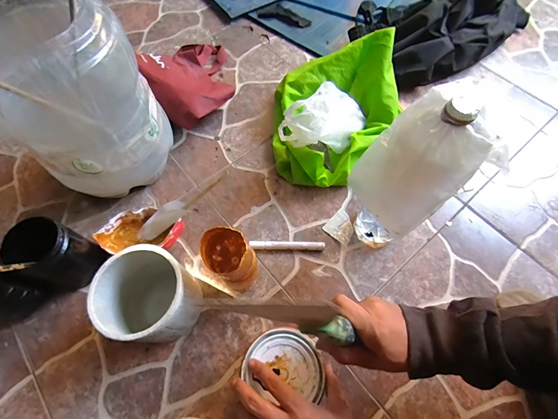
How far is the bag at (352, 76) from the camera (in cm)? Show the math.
Opposite edges: (341, 48), (341, 186)
True size ≈ 29.1 cm
Apparent size = 186 − 48 = 138 px
Focal length ≈ 290 px
Depth = focal length × true size / apparent size = 290 × 29.1 / 138 = 61.2 cm
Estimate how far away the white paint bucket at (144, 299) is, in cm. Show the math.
Opposite edges: (87, 295), (202, 295)
True size ≈ 18.2 cm
Apparent size = 202 − 87 = 115 px
Depth = focal length × true size / apparent size = 290 × 18.2 / 115 = 45.9 cm
